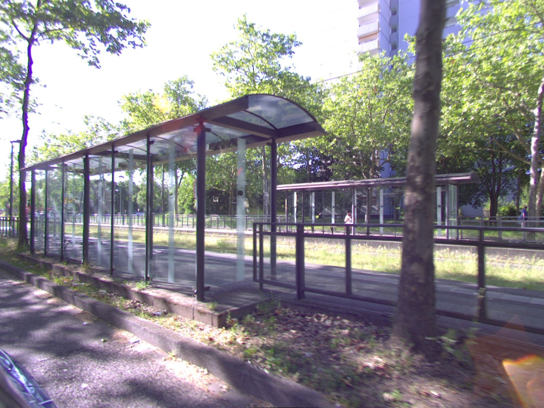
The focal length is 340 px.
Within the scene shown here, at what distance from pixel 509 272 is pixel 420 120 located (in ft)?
20.4

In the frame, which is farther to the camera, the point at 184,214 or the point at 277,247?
the point at 184,214

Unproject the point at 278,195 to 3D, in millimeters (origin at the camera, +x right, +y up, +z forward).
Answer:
(112, 137, 5481)

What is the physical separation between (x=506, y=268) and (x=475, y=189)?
111 ft

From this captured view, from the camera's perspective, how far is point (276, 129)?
18.1 ft

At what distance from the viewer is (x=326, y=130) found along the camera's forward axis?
5221mm

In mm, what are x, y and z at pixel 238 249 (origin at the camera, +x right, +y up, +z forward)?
(-1250, -1659, 12787)

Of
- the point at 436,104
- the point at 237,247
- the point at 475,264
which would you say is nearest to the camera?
the point at 436,104

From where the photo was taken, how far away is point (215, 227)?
76.7ft

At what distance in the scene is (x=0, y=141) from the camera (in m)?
17.2

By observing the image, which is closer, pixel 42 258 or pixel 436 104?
pixel 436 104

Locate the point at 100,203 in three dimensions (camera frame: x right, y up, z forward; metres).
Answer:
(-3.34, 0.02, 6.77)

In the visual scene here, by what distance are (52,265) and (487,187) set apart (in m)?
44.6

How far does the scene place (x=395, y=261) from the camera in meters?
8.74

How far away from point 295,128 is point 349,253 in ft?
19.7

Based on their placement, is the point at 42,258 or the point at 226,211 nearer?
the point at 42,258

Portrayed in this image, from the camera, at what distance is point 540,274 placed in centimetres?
666

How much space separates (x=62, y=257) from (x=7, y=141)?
12453 mm

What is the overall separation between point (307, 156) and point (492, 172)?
2171 cm

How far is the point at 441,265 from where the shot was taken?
7.81m

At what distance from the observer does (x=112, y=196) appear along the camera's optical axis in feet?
20.5

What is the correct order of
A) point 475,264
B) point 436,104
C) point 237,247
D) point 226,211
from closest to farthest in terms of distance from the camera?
point 436,104, point 475,264, point 237,247, point 226,211

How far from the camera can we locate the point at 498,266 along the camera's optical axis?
762cm
